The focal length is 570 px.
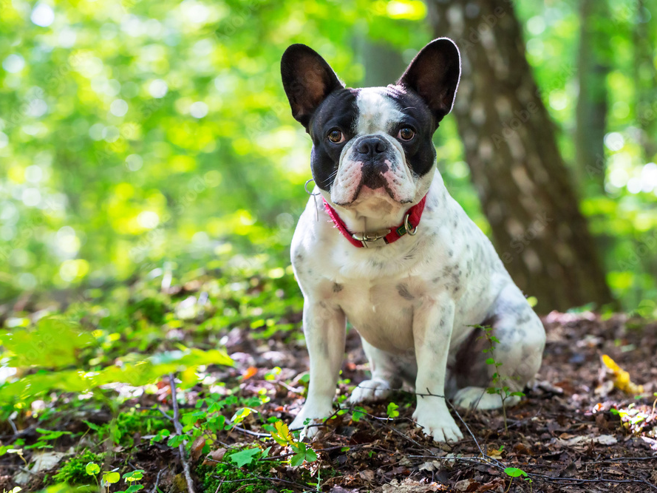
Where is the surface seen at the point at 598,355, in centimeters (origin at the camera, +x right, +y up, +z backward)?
(236, -95, -501)

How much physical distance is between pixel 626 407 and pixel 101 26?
1310cm

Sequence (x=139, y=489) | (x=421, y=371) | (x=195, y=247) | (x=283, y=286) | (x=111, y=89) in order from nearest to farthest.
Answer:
(x=139, y=489), (x=421, y=371), (x=283, y=286), (x=195, y=247), (x=111, y=89)

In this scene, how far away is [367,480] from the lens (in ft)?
8.47

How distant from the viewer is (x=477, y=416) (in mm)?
3384

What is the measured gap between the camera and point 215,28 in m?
8.89

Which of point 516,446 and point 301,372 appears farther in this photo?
point 301,372

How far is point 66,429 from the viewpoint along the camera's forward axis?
11.5ft

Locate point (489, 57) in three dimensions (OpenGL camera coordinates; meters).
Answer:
(2.04, 2.39, -7.23)

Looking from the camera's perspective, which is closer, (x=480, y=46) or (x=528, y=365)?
(x=528, y=365)

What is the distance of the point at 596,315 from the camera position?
6393 millimetres

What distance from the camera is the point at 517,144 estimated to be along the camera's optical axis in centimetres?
719

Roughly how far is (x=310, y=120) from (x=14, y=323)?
385 centimetres

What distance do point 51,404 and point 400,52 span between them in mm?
8766

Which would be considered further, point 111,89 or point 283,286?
point 111,89

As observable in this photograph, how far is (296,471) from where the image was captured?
2.67 m

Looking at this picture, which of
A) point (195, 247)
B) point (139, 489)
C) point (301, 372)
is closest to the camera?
point (139, 489)

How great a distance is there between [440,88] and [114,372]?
2446 mm

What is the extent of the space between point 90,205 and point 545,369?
1403 centimetres

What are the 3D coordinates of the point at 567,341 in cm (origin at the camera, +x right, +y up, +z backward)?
(228, -90, -545)

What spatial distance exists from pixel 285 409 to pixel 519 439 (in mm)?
1393

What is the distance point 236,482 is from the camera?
2563 millimetres

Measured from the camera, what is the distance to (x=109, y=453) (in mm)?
2582
